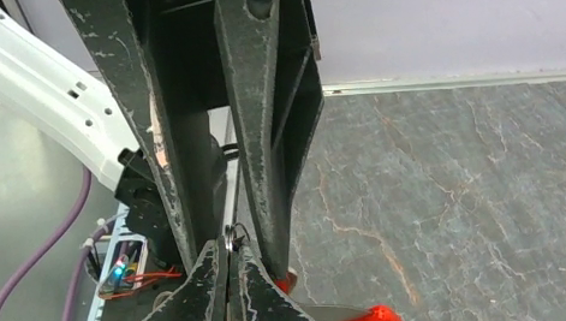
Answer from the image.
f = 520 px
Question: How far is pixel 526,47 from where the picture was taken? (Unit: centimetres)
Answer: Around 71.0 cm.

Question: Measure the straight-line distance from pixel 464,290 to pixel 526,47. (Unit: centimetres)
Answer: Around 39.0 cm.

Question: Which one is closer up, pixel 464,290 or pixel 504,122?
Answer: Pixel 464,290.

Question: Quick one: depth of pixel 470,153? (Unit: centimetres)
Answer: Around 57.4 cm.

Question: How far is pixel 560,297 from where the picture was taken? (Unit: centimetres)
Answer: Around 45.2 cm.

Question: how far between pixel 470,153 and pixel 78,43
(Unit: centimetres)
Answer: Around 52.7 cm.

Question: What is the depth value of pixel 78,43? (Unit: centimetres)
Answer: Around 71.2 cm.

